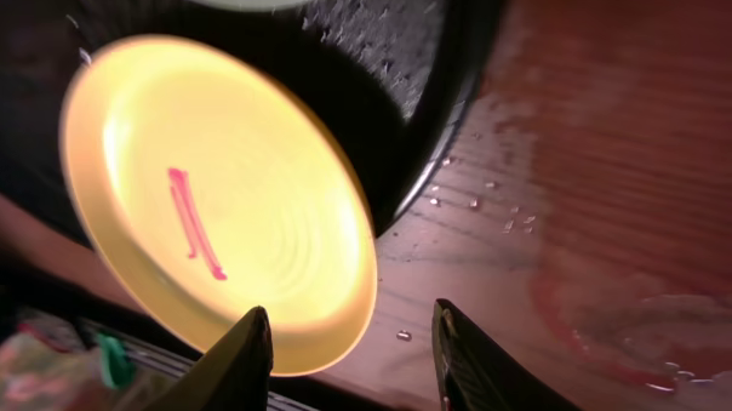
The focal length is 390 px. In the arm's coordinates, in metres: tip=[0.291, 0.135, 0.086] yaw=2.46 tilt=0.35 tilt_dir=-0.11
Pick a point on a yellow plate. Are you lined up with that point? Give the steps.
Yellow plate: pixel (218, 205)
Where the gripper would land: (407, 150)
Error right in the picture: about -0.097 m
Error up in the picture: about -0.048 m
Picture right, in the arm's axes = (cos(yaw), sin(yaw)) = (cos(2.46), sin(2.46)) = (-0.777, 0.630)
Picture up, in the arm's axes = (-sin(yaw), cos(yaw)) = (-0.630, -0.777)
Move = error right * picture right + error up * picture up = -0.097 * (-0.777, 0.630) + (-0.048) * (-0.630, -0.777) = (0.106, -0.024) m
New position = tip + move = (0.291, 0.135) + (0.106, -0.024) = (0.397, 0.111) m
Distance to move = sqrt(0.106^2 + (-0.024)^2) = 0.109 m
Lined up (within 0.02 m)? 0.109 >= 0.02, so no
